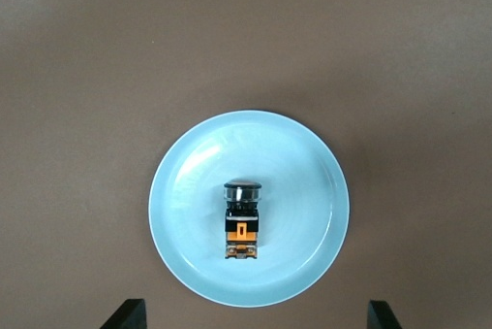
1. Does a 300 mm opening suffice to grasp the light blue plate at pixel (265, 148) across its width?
yes
